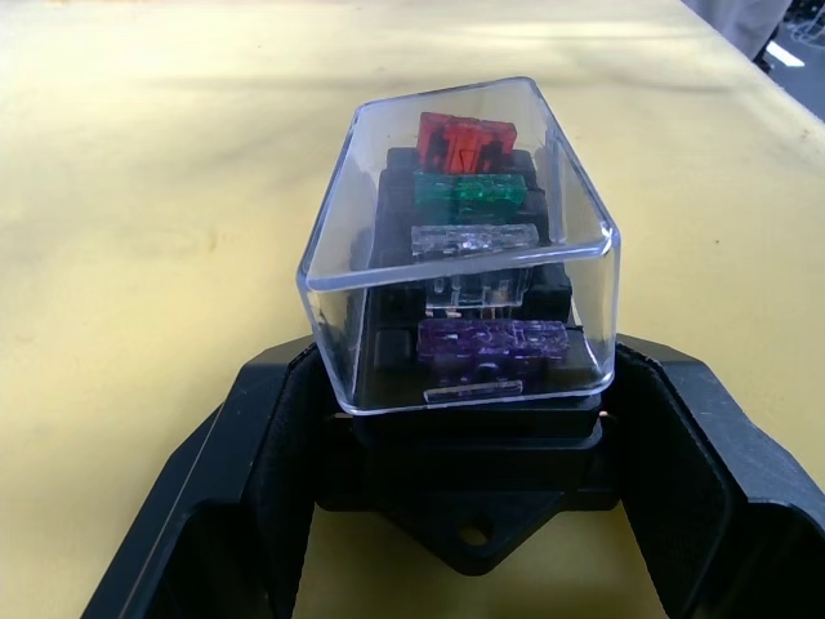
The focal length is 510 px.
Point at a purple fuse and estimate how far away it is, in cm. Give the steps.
Location: (485, 353)
Edge pixels: (419, 359), (562, 359)
Size in pixels = 562 - 419 = 143 px
Actual size ≈ 1.9 cm
Distance = focal length * actual size / size in pixels = 510 * 1.9 / 143 = 6.8 cm
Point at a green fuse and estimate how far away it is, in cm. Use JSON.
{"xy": [451, 199], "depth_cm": 8.5}
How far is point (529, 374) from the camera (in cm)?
6.9
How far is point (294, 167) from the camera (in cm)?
17.5
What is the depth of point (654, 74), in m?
0.246
